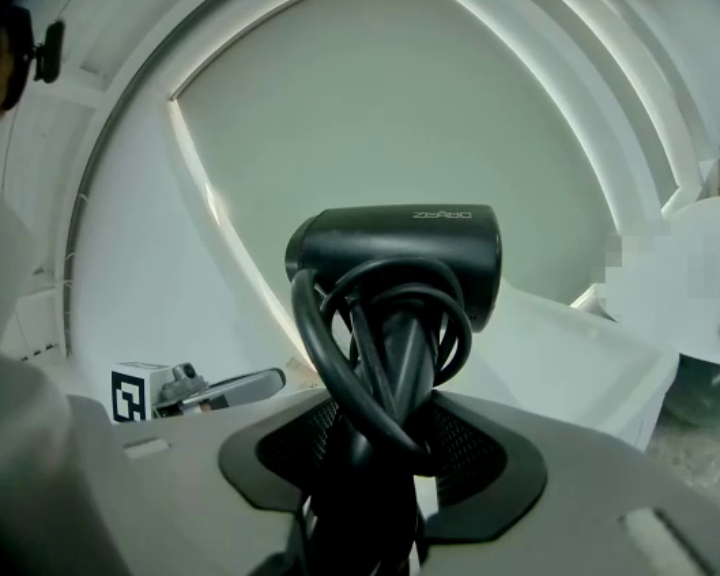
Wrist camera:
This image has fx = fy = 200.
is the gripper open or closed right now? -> it's closed around the handle of what it's holding.
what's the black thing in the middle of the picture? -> a hair dryer
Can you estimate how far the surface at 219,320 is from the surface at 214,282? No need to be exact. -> 145 millimetres
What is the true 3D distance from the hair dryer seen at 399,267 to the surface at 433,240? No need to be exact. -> 31 millimetres
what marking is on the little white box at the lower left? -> it has a bold black and white square-looking logo on it.
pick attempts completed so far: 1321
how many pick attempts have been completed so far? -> 1321 pick attempts have been completed so far.
